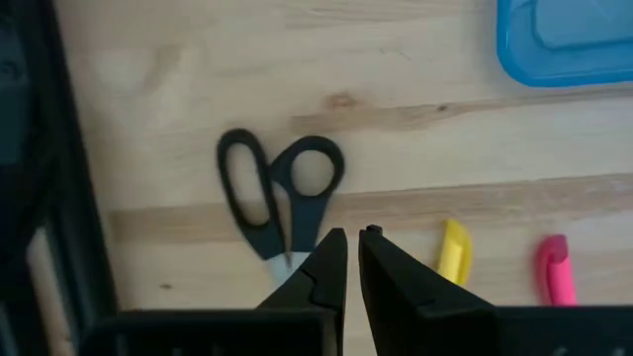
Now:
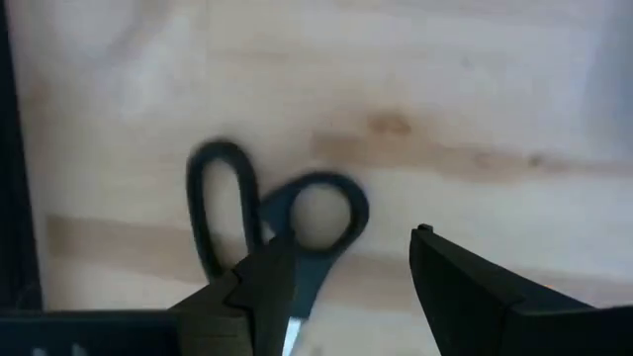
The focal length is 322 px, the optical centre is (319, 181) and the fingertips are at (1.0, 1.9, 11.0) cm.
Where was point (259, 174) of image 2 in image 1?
[264, 148]
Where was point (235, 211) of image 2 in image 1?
[253, 179]
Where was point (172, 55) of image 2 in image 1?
[187, 81]
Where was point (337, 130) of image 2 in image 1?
[307, 110]
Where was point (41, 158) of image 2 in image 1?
[101, 170]
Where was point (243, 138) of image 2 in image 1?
[247, 126]
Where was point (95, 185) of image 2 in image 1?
[140, 181]
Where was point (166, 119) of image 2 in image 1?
[190, 123]
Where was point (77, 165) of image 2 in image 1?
[125, 168]
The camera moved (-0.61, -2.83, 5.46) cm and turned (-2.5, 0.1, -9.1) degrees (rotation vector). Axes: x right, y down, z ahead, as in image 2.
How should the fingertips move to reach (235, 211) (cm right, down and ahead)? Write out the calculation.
Same point in image 1: (253, 179)
Lens distortion: small
Corrected for the turn = (253, 179) rotated by (2.5, -0.1, 9.1) degrees = (255, 155)
Parallax in y = 155 - 211 = -56 px
Pixels from centre = 155 - 181 = -26 px
Depth = (focal length * move down - pixels from centre * move ahead) / parallax = (322 * (-2.83) - (-26) * 5.46) / (-56) = (-911.26 - (-141.96)) / (-56) = -769.3 / (-56) = 13.7 cm
Right of the camera = (x - centre x) * depth / focal length = (235 - 319) * 13.7 / 322 = -3.6 cm
Down from the camera = (y - centre y) * depth / focal length = (211 - 181) * 13.7 / 322 = 1.3 cm
From the fingertips = (right, down, depth) - fingertips = (-3.6, 1.3, 13.7) - (1.0, 1.9, 11.0) = (-4.6, -0.6, 2.7) cm
Between the fingers? no
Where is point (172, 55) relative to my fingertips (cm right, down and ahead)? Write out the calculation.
Same point in image 1: (187, 81)
Lens distortion: small
Corrected for the turn = (187, 81) rotated by (2.5, -0.1, 9.1) degrees = (203, 45)
Parallax in x = 203 - 172 = 31 px
Pixels from centre = 203 - 319 = -116 px
Depth = (focal length * move right - pixels from centre * move ahead) / parallax = (322 * (-0.61) - (-116) * 5.46) / 31 = (-196.42 - (-633.36)) / 31 = 436.94 / 31 = 14.1 cm
Right of the camera = (x - centre x) * depth / focal length = (172 - 319) * 14.1 / 322 = -6.4 cm
Down from the camera = (y - centre y) * depth / focal length = (55 - 181) * 14.1 / 322 = -5.5 cm
From the fingertips = (right, down, depth) - fingertips = (-6.4, -5.5, 14.1) - (1.0, 1.9, 11.0) = (-7.4, -7.4, 3.1) cm
Between the fingers? no
